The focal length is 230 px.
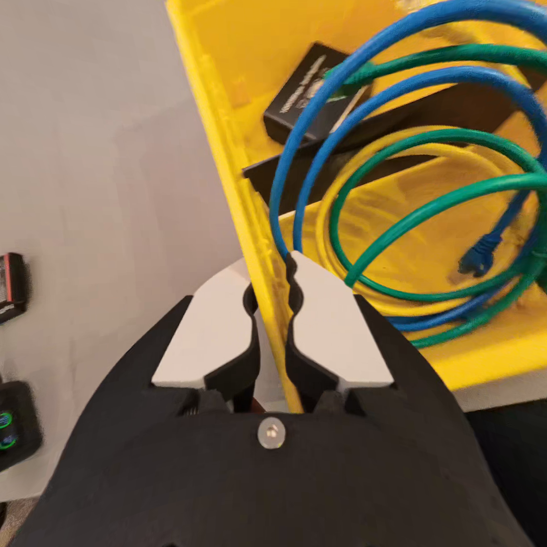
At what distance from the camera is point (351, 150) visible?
0.487 feet

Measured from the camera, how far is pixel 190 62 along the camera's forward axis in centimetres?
12.4

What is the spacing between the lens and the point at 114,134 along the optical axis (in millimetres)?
264

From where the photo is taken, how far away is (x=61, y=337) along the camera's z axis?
0.240 meters

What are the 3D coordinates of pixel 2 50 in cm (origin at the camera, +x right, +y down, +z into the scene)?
(-38.1, -31.4, 32.3)

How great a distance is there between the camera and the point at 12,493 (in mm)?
224

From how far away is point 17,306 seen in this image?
0.249 m

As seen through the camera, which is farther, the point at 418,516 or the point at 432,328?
the point at 432,328

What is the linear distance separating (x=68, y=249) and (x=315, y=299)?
0.965ft

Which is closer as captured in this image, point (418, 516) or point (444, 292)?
point (418, 516)

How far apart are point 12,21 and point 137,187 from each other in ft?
1.185

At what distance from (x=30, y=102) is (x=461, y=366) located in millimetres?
526

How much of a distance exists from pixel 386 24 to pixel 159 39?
0.259 metres

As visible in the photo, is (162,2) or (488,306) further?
(162,2)

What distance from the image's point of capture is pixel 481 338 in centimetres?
13.8

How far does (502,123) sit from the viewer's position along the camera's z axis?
150 mm

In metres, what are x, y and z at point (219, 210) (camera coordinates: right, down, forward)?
(-0.053, -0.061, 0.225)
